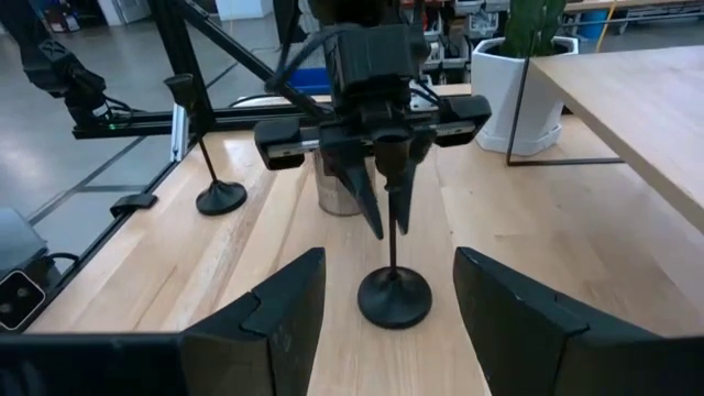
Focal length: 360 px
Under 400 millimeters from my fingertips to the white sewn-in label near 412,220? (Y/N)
I can't answer that: there isn't a white sewn-in label in the photo.
